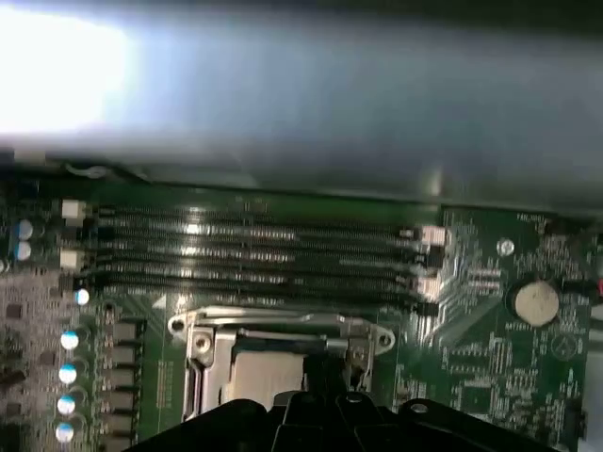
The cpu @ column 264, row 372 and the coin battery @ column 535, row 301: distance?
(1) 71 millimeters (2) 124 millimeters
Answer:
(2) 124 millimeters
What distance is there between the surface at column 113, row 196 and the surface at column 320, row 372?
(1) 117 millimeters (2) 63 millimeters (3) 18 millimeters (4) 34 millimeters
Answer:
(1) 117 millimeters
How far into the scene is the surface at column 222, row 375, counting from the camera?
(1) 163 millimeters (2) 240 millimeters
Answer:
(1) 163 millimeters
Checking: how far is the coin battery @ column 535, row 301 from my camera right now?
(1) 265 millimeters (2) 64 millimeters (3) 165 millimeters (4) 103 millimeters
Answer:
(3) 165 millimeters
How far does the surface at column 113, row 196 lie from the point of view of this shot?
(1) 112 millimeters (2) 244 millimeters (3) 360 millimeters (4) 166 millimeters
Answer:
(4) 166 millimeters
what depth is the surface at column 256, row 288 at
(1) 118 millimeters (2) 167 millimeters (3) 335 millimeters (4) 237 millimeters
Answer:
(2) 167 millimeters
